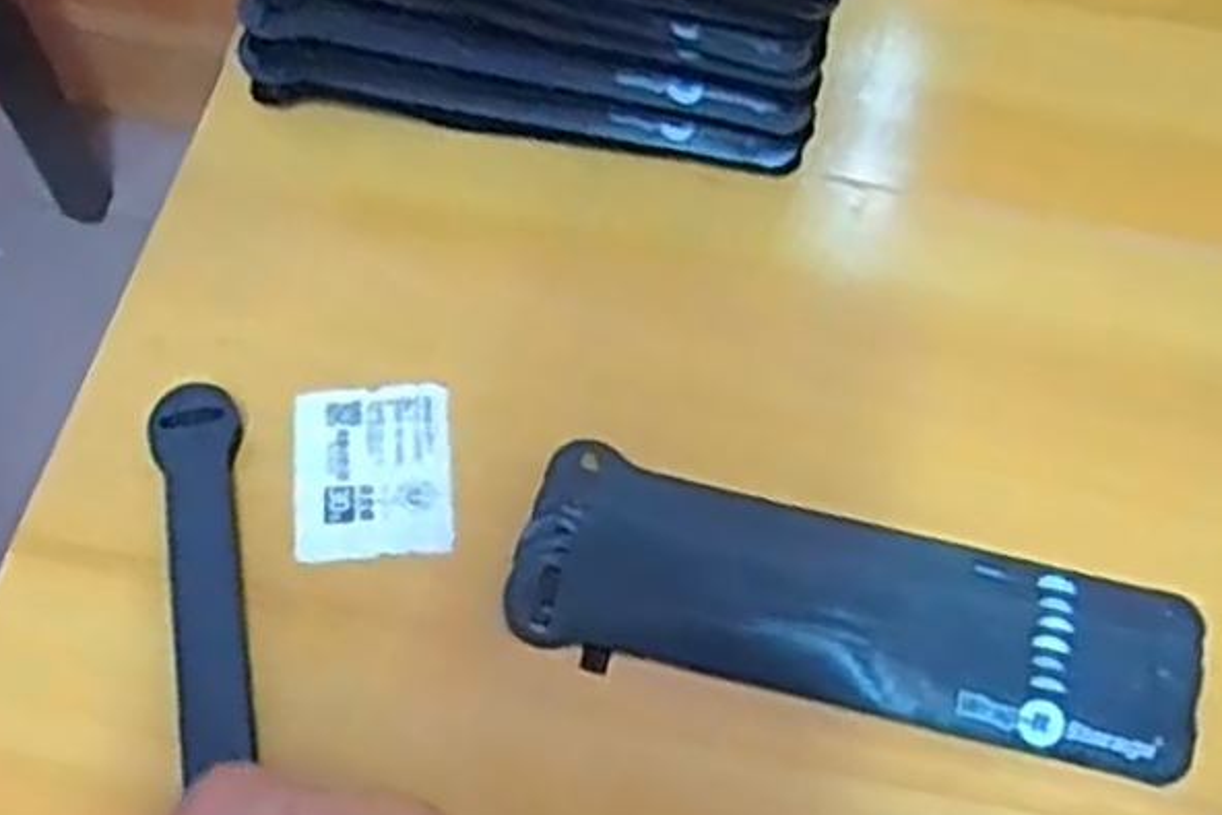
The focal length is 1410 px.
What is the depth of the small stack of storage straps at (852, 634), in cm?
42.2
